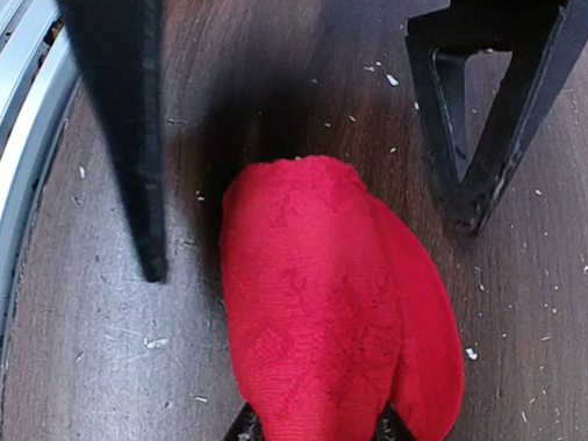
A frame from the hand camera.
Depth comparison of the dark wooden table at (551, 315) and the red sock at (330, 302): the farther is the dark wooden table.
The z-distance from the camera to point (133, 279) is 11.6 cm.
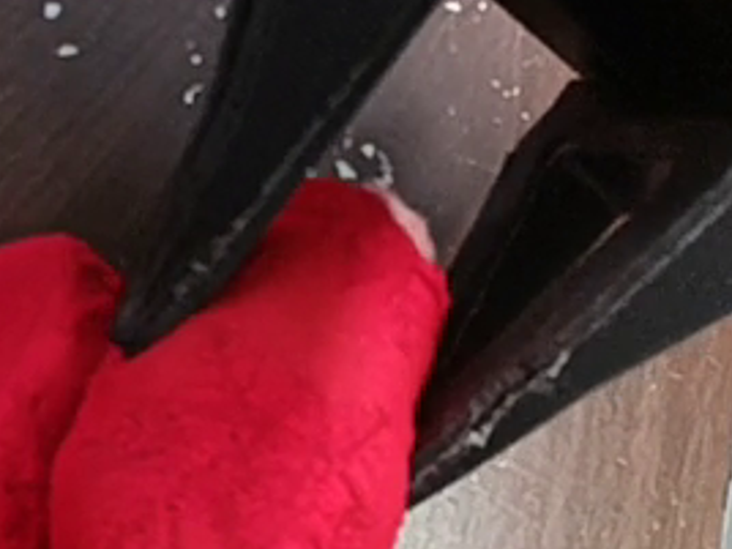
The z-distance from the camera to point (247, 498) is 8.1 cm.
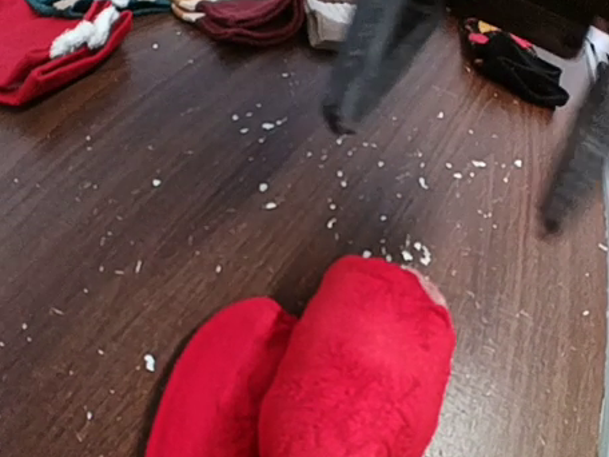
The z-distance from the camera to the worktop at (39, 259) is 13.2 cm.
